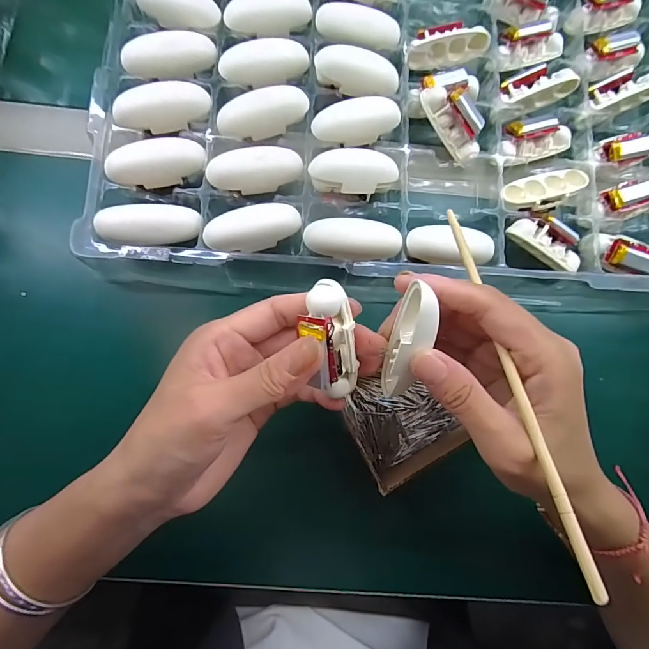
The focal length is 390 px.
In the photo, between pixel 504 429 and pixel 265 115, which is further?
pixel 265 115

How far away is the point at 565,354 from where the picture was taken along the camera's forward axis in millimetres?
177

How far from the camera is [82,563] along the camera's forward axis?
203mm

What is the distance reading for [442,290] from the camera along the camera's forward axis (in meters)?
0.187

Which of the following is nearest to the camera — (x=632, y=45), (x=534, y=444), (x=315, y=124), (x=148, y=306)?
(x=534, y=444)

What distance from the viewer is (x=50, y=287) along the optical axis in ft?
1.232

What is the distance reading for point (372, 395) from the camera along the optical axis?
0.285 metres

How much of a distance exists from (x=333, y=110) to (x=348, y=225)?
0.288 feet

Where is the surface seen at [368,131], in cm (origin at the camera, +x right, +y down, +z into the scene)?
(3.3, -14.4, 29.2)

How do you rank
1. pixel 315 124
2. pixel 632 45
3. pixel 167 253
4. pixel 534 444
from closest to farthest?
1. pixel 534 444
2. pixel 167 253
3. pixel 315 124
4. pixel 632 45

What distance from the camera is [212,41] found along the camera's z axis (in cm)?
29.4

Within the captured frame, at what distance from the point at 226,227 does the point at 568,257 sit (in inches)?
9.94

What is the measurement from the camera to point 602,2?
1.052 ft

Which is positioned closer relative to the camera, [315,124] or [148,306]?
[315,124]

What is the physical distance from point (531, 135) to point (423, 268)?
0.141 m

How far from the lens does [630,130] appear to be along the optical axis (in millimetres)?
313

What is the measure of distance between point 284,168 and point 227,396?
179mm

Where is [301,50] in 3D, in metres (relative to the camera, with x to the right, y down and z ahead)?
(-0.018, -0.206, 0.295)

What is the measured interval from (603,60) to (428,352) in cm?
31.8

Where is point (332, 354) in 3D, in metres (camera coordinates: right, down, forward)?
(0.004, 0.014, 0.188)

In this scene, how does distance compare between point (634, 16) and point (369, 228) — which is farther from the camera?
point (634, 16)

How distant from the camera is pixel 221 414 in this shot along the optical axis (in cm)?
17.2

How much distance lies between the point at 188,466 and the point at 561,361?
0.572 feet
